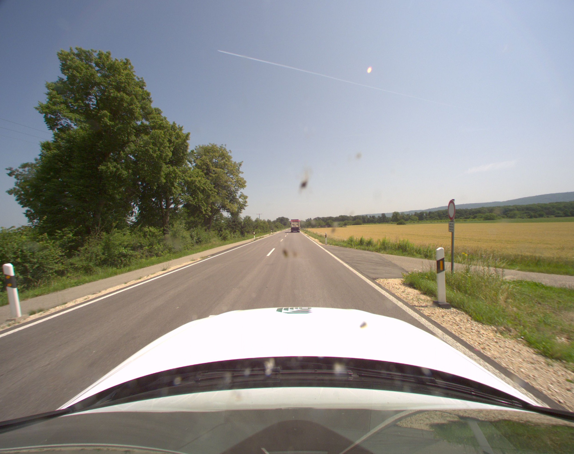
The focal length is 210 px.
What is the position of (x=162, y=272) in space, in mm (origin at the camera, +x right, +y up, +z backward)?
(-5394, -1947, -8987)

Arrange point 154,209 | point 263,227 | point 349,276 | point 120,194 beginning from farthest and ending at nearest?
point 263,227, point 154,209, point 120,194, point 349,276

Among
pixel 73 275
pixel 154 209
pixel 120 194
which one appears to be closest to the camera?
pixel 73 275

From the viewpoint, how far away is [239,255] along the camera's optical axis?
12.5 metres

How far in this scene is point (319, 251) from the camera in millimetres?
13339

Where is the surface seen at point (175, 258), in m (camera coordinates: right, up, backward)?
(-8.04, -2.22, -14.92)

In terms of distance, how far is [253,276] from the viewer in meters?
6.83

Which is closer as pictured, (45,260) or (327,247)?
(45,260)

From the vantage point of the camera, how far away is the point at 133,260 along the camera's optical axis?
1248 centimetres

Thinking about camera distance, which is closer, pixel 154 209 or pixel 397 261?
pixel 397 261

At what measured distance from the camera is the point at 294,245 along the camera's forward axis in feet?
59.4

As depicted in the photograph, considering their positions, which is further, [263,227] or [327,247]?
[263,227]

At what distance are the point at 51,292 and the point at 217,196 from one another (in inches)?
1029

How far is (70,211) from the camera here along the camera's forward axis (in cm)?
1393

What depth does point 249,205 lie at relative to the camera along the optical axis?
36.7 metres

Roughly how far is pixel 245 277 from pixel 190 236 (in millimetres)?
16185

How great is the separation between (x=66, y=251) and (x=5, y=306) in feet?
15.2

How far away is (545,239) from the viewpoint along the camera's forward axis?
20508 millimetres

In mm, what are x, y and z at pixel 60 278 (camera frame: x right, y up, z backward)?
(-9822, -2223, -9164)

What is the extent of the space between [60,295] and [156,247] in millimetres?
8825

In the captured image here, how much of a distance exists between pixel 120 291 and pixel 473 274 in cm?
966

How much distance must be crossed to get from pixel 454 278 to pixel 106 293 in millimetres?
9652

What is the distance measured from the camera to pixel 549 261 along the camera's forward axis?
10470 millimetres
